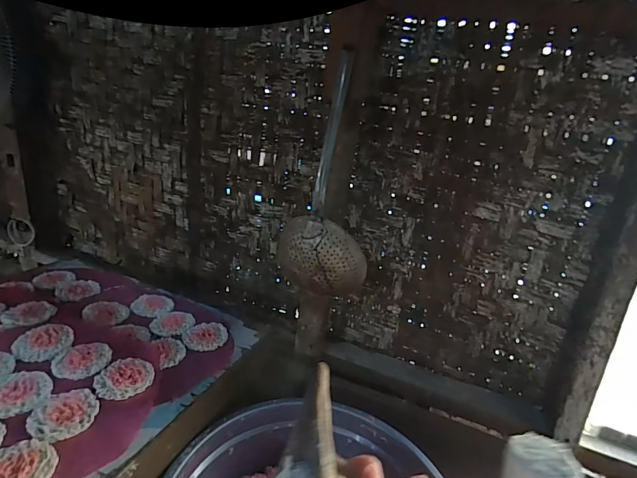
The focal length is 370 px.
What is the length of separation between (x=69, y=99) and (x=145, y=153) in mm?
309

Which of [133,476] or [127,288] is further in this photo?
[127,288]

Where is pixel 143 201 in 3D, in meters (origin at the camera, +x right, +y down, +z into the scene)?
(-0.499, -0.108, 1.050)

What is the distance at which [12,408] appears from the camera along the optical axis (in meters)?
0.488

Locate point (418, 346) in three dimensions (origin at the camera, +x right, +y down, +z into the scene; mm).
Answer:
(237, 255, 874)

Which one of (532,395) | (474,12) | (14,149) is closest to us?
(474,12)

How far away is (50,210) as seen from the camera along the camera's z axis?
1.163 meters

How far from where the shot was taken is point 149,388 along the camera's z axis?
1.815 feet

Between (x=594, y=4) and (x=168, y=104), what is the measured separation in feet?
2.942

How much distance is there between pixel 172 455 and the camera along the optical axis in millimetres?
516

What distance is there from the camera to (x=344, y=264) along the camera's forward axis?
2.209 feet

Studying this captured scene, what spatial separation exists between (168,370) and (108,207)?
2.330ft

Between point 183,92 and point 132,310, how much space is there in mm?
535

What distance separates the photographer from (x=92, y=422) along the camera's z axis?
48.8 centimetres

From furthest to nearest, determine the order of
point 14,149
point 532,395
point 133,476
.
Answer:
point 14,149 → point 532,395 → point 133,476

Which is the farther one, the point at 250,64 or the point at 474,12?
the point at 250,64

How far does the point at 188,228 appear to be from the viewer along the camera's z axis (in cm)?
102.1

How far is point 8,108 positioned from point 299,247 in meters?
0.933

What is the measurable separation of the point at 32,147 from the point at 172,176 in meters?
0.447

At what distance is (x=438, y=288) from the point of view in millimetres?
824

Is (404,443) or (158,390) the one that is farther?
(404,443)

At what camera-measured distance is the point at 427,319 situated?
84.9 centimetres

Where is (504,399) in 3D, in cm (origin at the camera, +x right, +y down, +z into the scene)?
(39.2, 33.8, 77.6)
